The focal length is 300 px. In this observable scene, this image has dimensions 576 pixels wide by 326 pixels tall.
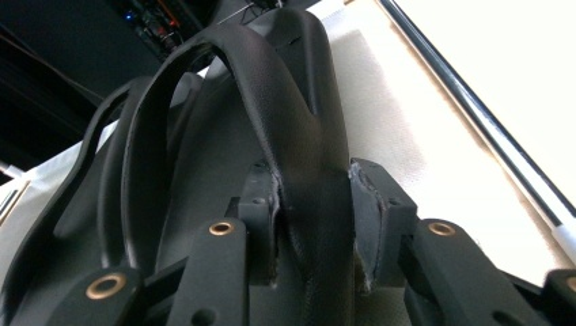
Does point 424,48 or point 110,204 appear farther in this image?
point 424,48

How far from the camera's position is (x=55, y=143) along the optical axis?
1.378 metres

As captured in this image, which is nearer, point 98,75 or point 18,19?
point 18,19

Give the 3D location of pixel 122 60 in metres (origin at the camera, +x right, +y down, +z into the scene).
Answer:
(-0.846, -0.526, 1.508)

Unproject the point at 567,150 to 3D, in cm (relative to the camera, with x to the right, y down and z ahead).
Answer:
(10.6, -0.5, 11.1)

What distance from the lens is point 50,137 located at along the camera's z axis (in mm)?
1353

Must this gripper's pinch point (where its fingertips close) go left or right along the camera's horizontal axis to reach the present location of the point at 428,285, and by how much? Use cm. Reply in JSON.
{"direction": "right", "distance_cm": 2.0}

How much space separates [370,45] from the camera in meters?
0.205

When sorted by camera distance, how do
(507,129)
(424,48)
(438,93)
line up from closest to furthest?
(507,129), (438,93), (424,48)

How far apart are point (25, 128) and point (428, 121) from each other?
1694mm

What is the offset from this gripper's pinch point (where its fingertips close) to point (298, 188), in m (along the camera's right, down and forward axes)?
(-0.006, 0.001, -0.028)

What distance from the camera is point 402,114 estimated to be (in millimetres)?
156

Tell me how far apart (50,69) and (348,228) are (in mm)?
1661

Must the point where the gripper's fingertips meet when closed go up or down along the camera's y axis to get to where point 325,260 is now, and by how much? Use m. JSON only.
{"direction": "down", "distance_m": 0.020}

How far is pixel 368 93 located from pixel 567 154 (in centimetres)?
9.6

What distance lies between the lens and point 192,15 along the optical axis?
1818mm

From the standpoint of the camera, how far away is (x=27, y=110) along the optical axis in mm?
1246

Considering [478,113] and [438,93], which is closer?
[478,113]

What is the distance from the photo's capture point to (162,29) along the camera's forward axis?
1.725 meters

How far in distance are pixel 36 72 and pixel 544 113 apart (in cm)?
167.5

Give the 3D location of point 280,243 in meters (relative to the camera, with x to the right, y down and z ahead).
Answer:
(-0.002, 0.022, 0.081)

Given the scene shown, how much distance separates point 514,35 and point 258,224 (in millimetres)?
171

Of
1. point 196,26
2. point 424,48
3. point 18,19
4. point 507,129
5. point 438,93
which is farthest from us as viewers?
point 196,26

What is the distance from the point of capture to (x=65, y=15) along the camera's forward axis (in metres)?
1.305

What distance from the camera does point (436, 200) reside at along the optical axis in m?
0.121

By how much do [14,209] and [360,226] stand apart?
427mm

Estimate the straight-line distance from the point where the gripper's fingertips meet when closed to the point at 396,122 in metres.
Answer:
0.070
